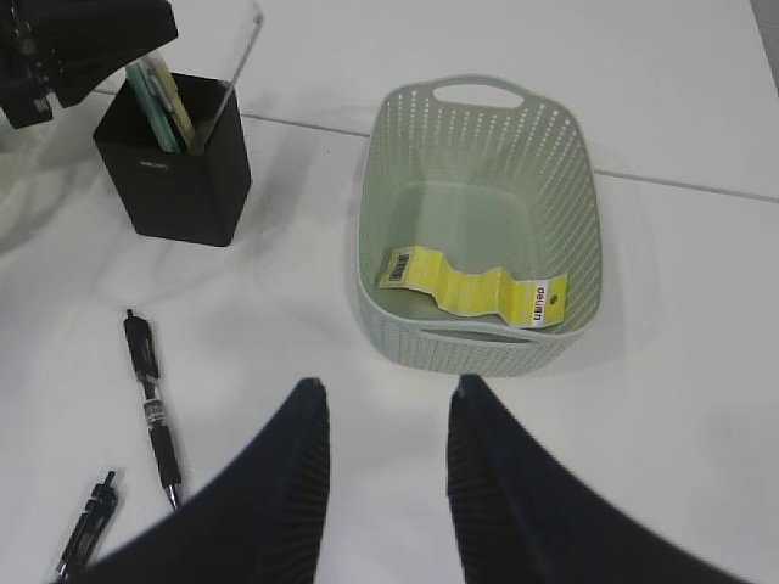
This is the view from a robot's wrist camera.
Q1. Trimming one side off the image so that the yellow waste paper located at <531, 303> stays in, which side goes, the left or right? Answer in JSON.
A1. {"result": "left"}

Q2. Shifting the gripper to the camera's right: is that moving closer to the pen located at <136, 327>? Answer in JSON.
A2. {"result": "no"}

